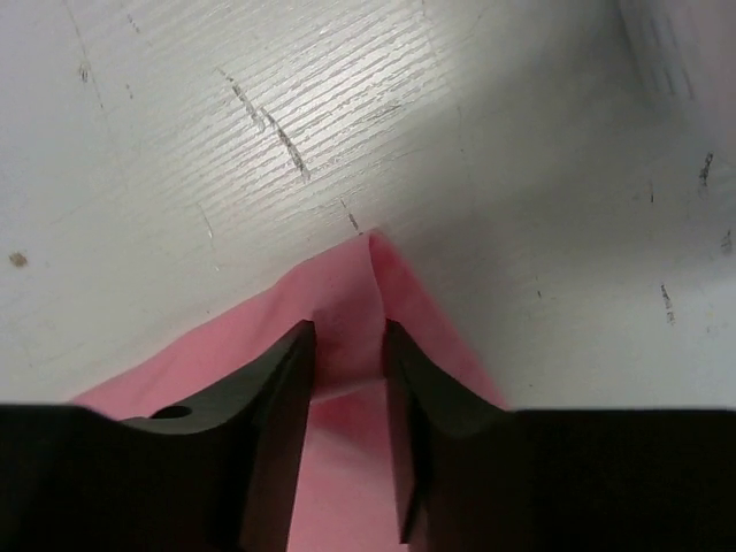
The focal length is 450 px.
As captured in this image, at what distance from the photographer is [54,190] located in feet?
0.506

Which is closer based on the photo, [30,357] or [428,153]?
[428,153]

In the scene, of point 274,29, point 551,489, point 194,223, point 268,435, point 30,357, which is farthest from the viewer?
point 30,357

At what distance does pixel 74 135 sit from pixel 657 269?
19.6 cm

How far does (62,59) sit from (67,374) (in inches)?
4.56

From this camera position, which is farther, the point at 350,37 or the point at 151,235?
the point at 151,235

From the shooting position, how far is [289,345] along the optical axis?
11.8 cm

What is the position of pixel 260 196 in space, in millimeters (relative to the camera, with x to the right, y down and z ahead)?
(-36, -29, 148)

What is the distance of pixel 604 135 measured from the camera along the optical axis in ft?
0.436

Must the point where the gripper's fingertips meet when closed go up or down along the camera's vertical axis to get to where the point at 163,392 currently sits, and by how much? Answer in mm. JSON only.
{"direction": "down", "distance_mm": 26}

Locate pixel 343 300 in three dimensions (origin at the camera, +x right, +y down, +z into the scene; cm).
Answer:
(-0.8, 0.6, 14.9)

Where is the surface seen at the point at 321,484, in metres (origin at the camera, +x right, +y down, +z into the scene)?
(-0.019, 0.081, 0.180)

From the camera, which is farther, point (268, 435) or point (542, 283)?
point (542, 283)

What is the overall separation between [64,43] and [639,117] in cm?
17.6

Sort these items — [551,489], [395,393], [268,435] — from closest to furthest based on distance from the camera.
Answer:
[551,489]
[268,435]
[395,393]

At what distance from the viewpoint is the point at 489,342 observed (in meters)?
0.157

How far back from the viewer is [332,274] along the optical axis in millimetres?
150

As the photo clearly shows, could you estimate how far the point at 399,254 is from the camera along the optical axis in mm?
150

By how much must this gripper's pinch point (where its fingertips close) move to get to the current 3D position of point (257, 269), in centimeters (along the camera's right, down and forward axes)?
(-3.2, -2.1, 0.7)

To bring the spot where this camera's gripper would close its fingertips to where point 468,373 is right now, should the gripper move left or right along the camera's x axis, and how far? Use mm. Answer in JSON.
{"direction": "right", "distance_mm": 42}

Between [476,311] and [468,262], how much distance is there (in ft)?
0.057

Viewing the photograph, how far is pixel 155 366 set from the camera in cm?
17.2

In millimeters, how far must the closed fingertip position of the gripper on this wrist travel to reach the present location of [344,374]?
15

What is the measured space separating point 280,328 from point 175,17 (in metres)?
0.102

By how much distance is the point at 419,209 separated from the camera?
0.476 ft

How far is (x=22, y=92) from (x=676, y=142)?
0.205 meters

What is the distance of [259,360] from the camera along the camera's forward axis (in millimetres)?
107
